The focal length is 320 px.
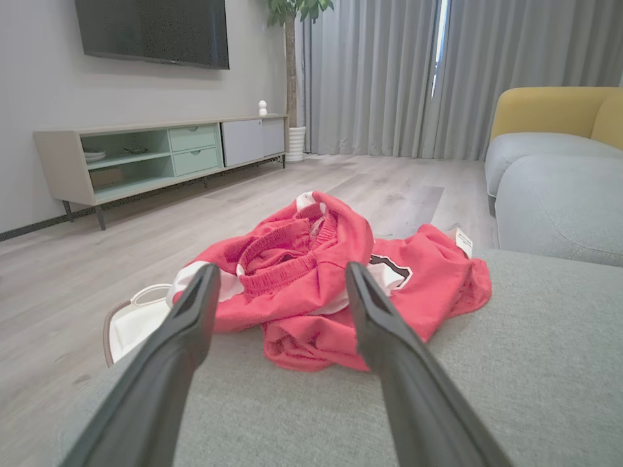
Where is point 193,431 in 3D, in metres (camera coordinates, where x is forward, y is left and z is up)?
(0.206, 0.081, -0.138)

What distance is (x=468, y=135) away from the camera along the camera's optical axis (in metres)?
3.414

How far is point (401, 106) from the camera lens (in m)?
3.593

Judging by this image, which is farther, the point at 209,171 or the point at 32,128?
the point at 209,171

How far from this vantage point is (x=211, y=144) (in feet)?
7.176

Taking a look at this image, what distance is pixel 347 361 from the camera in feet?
0.764

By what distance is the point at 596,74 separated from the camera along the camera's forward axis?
2.888 meters

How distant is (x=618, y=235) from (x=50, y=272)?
171.3cm

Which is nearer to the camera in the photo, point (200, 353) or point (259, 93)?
point (200, 353)

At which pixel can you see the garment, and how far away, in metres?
(320,286), 0.255 metres

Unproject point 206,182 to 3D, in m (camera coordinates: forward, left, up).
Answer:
(2.502, 0.843, 0.411)

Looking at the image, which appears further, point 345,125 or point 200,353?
point 345,125

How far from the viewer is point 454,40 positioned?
3.217m

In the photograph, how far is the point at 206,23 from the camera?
229.5cm

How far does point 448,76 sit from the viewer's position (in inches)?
131.28

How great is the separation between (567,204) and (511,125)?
214.7 cm

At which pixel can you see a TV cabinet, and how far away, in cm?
(158, 155), 184.4 cm

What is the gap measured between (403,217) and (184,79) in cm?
186.9

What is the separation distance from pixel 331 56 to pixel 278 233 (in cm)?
392.7
